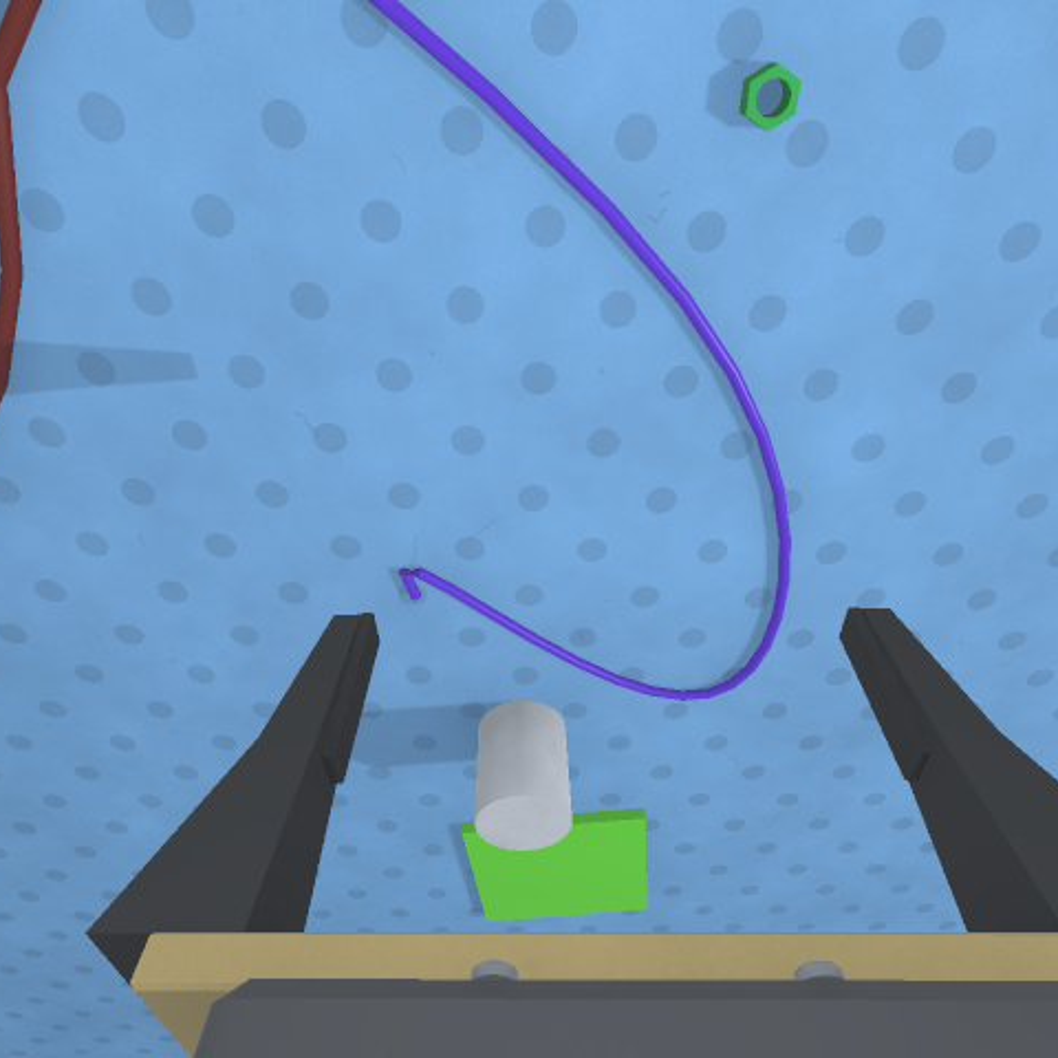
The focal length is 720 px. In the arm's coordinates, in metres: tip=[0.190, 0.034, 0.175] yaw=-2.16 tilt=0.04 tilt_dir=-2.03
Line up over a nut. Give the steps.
Nut: at (785, 102)
Going straight down, the gripper lands at: (567, 370)
Offset right in the image ≈ 0.056 m
Offset up in the image ≈ 0.073 m
Image right, in the arm's axes = (cos(yaw), sin(yaw)) = (cos(-2.16), sin(-2.16)) = (-0.556, -0.831)
Image up, in the arm's axes = (-sin(yaw), cos(yaw)) = (0.831, -0.556)
Move = offset right × image right + offset up × image up = 0.056 × (-0.556, -0.831) + 0.073 × (0.831, -0.556) = (0.030, -0.087) m
Goal = tip + move = (0.190, 0.034) + (0.030, -0.087) = (0.220, -0.053) m
Distance to move = √(0.030² + (-0.087)²) = 0.092 m
Lined up before moving (within 0.02 m)? 0.092 ≥ 0.02, so no
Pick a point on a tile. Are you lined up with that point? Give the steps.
Tile: at (565, 869)
Going straight down, the gripper lands at: (567, 370)
Offset right in the image ≈ -0.001 m
Offset up in the image ≈ -0.292 m
Image right, in the arm's axes = (cos(yaw), sin(yaw)) = (cos(-2.16), sin(-2.16)) = (-0.556, -0.831)
Image up, in the arm's axes = (-sin(yaw), cos(yaw)) = (0.831, -0.556)
Move = offset right × image right + offset up × image up = -0.001 × (-0.556, -0.831) + (-0.292) × (0.831, -0.556) = (-0.242, 0.163) m
Goal = tip + move = (0.190, 0.034) + (-0.242, 0.163) = (-0.052, 0.197) m
Distance to move = √((-0.242)² + 0.163²) = 0.292 m
Lined up (within 0.02 m)? 0.292 ≥ 0.02, so no
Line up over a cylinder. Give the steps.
Cylinder: at (523, 776)
Going straight down, the gripper lands at: (567, 370)
Offset right in the image ≈ -0.020 m
Offset up in the image ≈ -0.158 m
Image right, in the arm's axes = (cos(yaw), sin(yaw)) = (cos(-2.16), sin(-2.16)) = (-0.556, -0.831)
Image up, in the arm's axes = (-sin(yaw), cos(yaw)) = (0.831, -0.556)
Move = offset right × image right + offset up × image up = -0.020 × (-0.556, -0.831) + (-0.158) × (0.831, -0.556) = (-0.120, 0.104) m
Goal = tip + move = (0.190, 0.034) + (-0.120, 0.104) = (0.070, 0.138) m
Distance to move = √((-0.120)² + 0.104²) = 0.159 m
Lined up before moving (within 0.02 m)? 0.159 ≥ 0.02, so no
